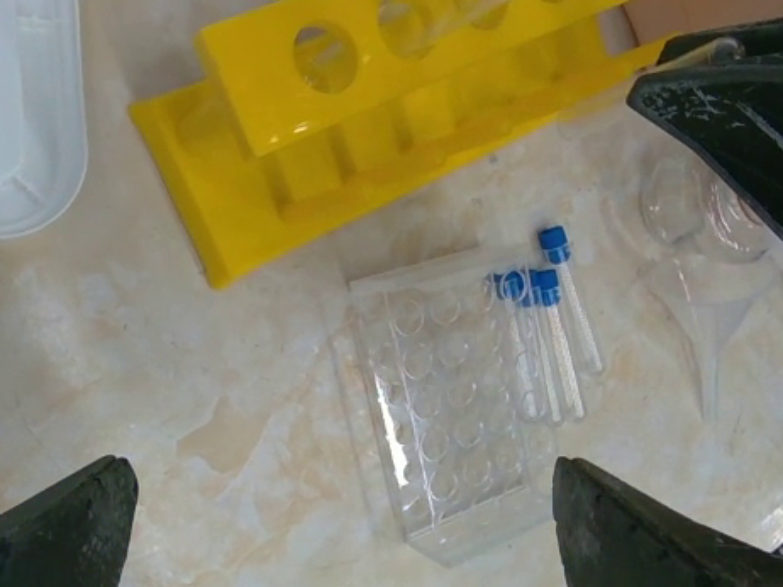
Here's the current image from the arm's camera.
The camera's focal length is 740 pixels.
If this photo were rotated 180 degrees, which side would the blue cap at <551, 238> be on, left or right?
left

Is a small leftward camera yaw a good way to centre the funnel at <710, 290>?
no

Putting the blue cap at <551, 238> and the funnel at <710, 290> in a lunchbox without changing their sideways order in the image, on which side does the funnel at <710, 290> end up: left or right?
right

